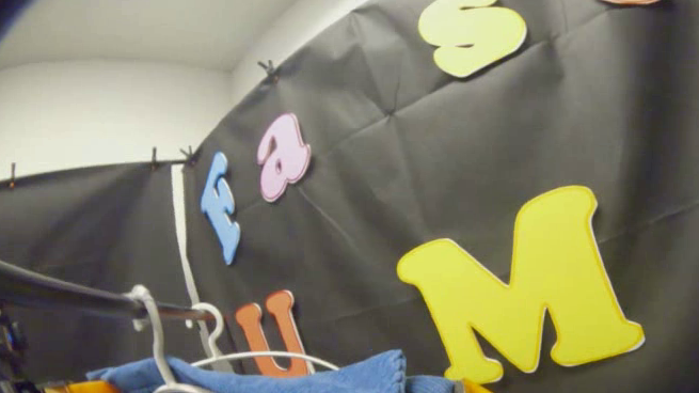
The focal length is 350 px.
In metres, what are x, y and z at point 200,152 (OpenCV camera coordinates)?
(-0.597, -0.212, 1.253)

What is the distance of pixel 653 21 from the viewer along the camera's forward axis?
324 millimetres

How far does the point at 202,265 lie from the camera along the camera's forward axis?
1.106m

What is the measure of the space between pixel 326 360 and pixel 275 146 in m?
0.603

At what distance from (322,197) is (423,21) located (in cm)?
48.7

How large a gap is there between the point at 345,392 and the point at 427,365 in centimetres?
48.2

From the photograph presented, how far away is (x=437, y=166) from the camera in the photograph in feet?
1.816

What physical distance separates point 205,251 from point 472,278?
943 millimetres

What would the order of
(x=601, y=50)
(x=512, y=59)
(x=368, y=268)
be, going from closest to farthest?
1. (x=601, y=50)
2. (x=512, y=59)
3. (x=368, y=268)

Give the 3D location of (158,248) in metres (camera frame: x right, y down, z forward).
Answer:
(-0.699, 0.168, 1.078)

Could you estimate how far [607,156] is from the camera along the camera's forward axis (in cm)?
36.7

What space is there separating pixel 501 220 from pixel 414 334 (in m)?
0.266

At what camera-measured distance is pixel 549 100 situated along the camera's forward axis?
0.444 meters

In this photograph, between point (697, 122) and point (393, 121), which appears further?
point (393, 121)

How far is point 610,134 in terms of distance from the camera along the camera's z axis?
0.368 m

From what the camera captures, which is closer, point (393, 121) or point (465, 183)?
point (465, 183)

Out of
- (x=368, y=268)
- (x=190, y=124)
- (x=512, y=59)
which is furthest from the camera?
(x=190, y=124)

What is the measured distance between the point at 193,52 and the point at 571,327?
2.816 meters

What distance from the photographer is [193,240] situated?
1172mm

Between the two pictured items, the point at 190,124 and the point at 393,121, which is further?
the point at 190,124

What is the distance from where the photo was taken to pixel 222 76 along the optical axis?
2.476 meters

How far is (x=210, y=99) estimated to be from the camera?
2290 millimetres

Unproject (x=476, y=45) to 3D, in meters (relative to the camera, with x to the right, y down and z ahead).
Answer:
(0.211, -0.331, 0.555)
